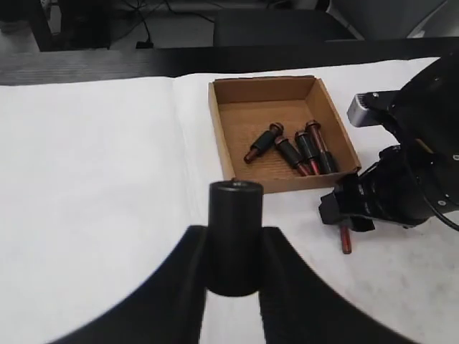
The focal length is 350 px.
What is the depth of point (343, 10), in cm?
118.1
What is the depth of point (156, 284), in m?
0.080
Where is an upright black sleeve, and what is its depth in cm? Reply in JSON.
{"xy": [236, 215], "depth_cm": 10.9}
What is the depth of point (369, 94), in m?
0.321
